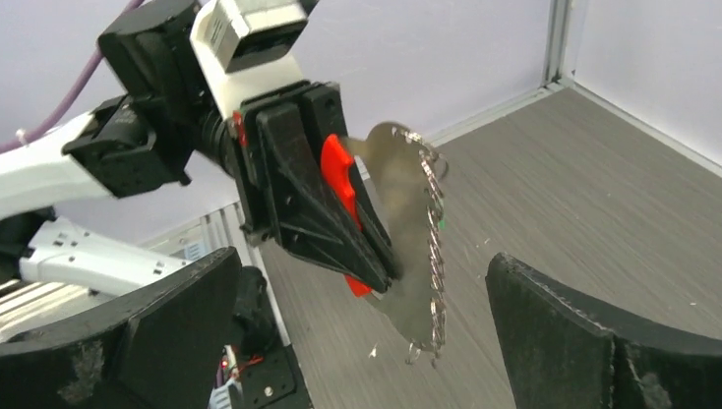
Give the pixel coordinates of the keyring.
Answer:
[437, 251]

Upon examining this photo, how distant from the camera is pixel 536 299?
4.11 inches

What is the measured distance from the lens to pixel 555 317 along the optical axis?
3.73 inches

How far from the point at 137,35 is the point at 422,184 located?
0.20 m

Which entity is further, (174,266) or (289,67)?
(174,266)

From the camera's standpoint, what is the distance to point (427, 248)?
0.709 feet

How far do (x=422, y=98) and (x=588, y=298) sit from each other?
31.42 inches

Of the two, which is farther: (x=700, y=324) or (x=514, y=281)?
(x=700, y=324)

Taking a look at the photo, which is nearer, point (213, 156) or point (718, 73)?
point (213, 156)

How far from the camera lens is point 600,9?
766mm

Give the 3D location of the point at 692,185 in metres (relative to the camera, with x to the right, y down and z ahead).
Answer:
(0.520, -0.030, 0.648)

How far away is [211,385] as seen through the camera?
5.04 inches

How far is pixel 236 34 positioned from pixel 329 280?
50.9 centimetres

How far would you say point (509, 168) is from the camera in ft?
2.48

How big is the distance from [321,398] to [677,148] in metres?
0.70

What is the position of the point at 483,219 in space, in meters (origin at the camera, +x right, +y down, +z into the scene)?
(0.200, 0.025, 0.690)

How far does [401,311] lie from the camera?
258 millimetres

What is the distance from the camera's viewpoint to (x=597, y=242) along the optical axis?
2.023 ft
